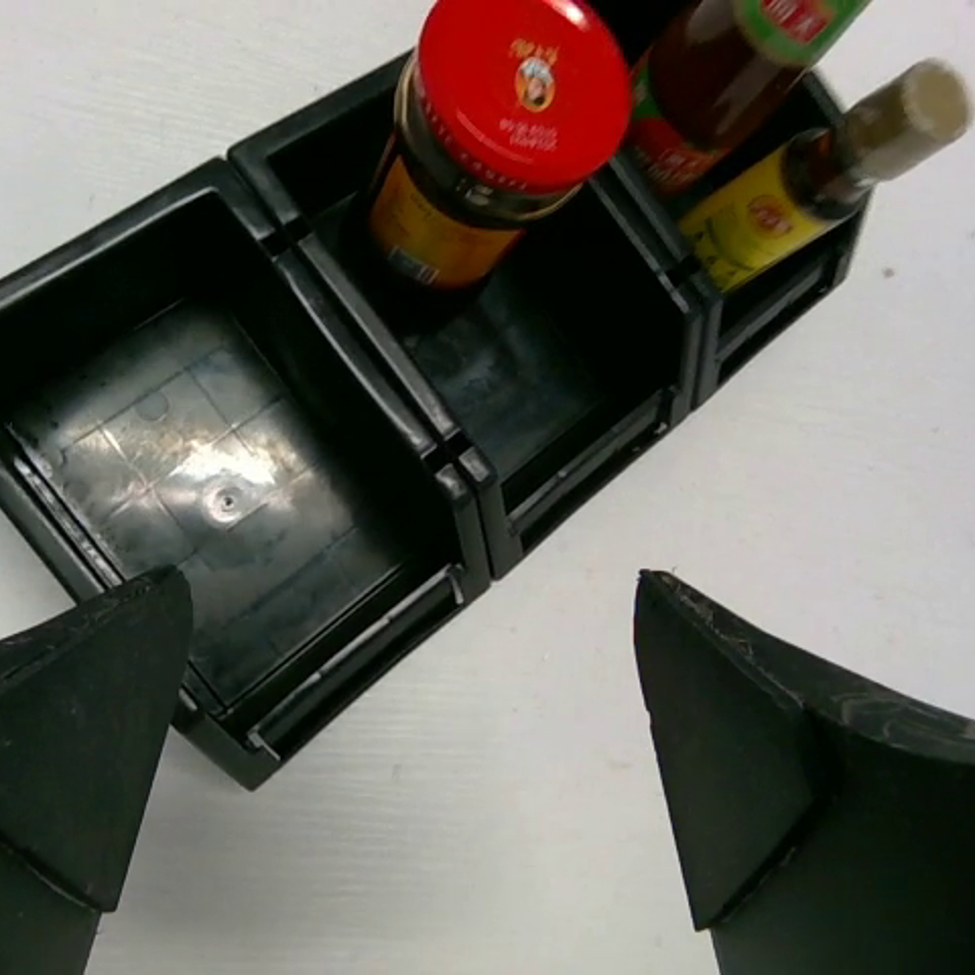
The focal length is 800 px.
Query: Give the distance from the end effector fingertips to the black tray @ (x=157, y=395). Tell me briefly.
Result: Roughly 0.209 m.
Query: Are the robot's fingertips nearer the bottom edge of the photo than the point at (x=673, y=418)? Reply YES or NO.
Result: YES.
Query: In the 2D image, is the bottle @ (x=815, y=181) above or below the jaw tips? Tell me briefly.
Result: The bottle @ (x=815, y=181) appears above the jaw tips in the 2D image.
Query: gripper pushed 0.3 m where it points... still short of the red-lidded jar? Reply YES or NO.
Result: NO
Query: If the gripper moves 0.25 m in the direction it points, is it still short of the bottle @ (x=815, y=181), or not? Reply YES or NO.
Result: NO
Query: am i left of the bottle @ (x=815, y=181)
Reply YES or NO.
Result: YES
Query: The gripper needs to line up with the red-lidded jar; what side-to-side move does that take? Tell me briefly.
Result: For the red-lidded jar: 0.026 m to the right.
